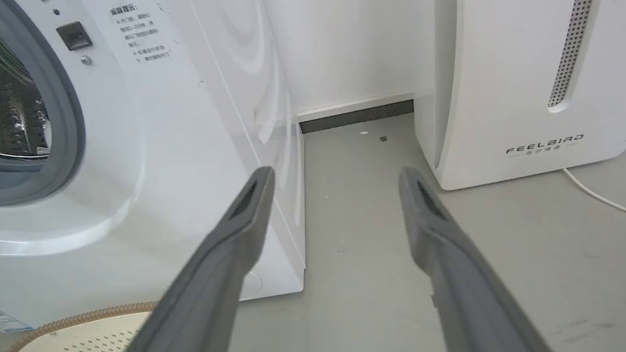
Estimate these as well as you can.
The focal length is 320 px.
Operator: I want to know how far point <195, 144> is from the camera.
Robot: 33.4 cm
Operator: Estimate how far from the lens point <203, 166> is.
Robot: 35.4 cm
Operator: Is point <620, 171> at less than 120 cm from the camera? (yes/no)
Robot: Yes
Operator: What depth would a depth sensor at the camera report for point <520, 152>?
Robot: 56.4 cm
Operator: Which has the lower depth value, point <316, 171> or point <568, 271>?
Robot: Point <568, 271>
Operator: Say the depth of point <141, 116>.
Robot: 31.1 cm
